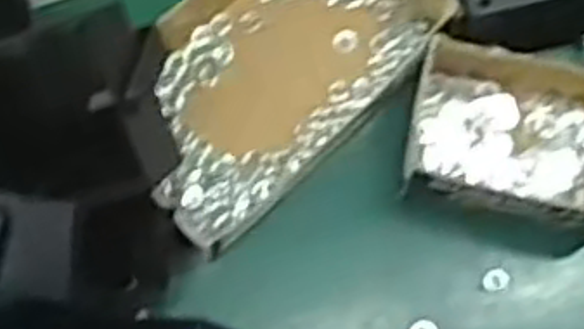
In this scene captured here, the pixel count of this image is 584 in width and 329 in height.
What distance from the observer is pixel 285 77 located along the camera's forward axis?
0.543 metres

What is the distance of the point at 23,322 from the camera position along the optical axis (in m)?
0.468

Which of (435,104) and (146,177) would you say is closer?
(146,177)

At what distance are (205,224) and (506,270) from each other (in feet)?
0.496

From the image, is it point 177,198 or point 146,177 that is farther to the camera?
point 177,198

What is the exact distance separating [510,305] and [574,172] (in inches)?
2.92

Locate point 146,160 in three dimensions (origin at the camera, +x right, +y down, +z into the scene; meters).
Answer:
(-0.063, -0.002, 0.447)

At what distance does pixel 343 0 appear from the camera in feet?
1.815

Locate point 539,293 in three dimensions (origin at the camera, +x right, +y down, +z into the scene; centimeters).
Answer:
(12.2, 6.4, 51.9)

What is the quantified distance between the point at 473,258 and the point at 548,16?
0.137 metres

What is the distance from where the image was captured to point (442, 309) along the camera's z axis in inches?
20.23

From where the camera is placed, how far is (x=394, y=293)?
51.1 cm

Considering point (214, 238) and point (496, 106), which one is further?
point (496, 106)

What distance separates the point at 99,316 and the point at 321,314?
110 mm

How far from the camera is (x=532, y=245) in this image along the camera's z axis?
0.529m

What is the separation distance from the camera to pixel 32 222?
41.4cm

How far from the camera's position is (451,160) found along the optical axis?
52.8 centimetres

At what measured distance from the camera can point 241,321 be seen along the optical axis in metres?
0.515

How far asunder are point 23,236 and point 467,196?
20.7 cm

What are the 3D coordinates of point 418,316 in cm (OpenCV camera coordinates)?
(6.2, 7.4, 51.1)

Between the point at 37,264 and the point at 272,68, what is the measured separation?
0.605ft
